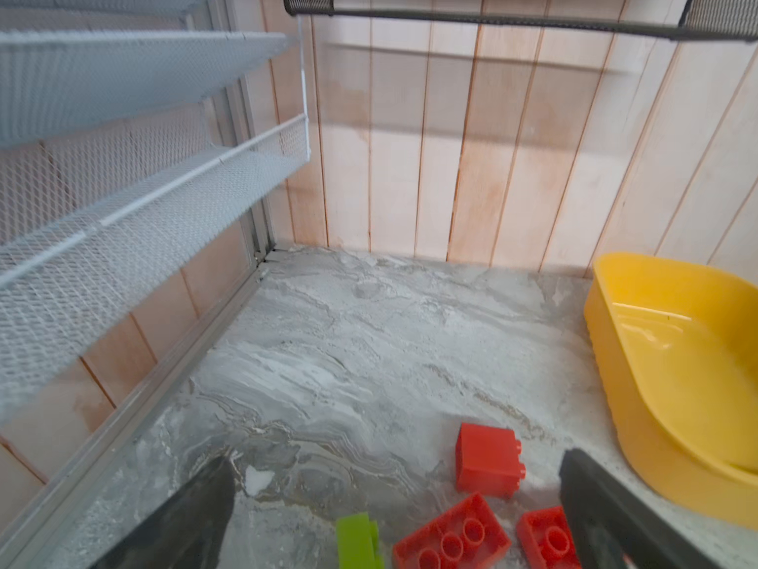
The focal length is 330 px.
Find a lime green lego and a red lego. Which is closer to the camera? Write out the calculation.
Lime green lego: pixel (359, 539), depth ≈ 18.6 cm
Red lego: pixel (490, 471), depth ≈ 22.0 cm
Depths: 18.6 < 22.0
Closer: lime green lego
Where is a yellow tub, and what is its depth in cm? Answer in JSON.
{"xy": [747, 422], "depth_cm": 28.4}
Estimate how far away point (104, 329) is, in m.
0.165
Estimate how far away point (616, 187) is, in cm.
41.6
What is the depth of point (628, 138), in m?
0.387
